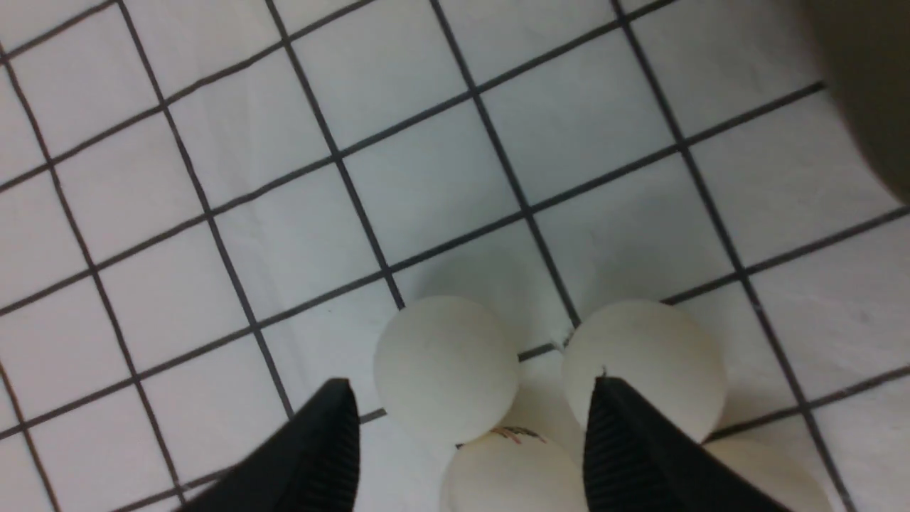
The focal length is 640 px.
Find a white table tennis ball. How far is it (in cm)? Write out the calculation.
Location: (640, 340)
Edges: (564, 358), (725, 377)
Size in the image = sqrt((725 - 564)^2 + (377 - 358)^2) = 162 px
Actual size ≈ 3.9 cm
Distance from the camera = focal length * actual size / size in the image = 640 * 3.9 / 162 = 15.4 cm
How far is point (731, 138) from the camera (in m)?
0.18
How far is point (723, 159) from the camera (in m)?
0.18
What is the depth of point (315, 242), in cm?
20.0
